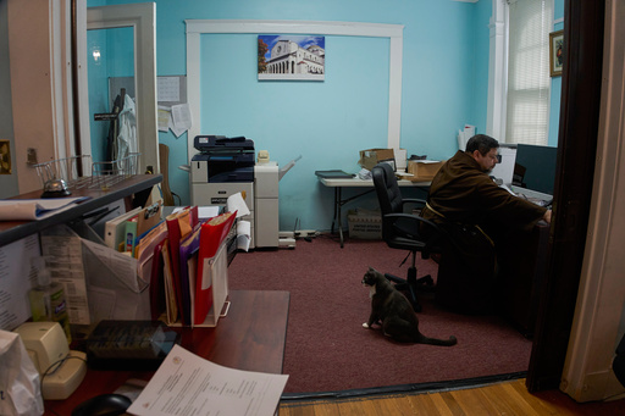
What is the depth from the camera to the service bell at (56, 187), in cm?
120.0
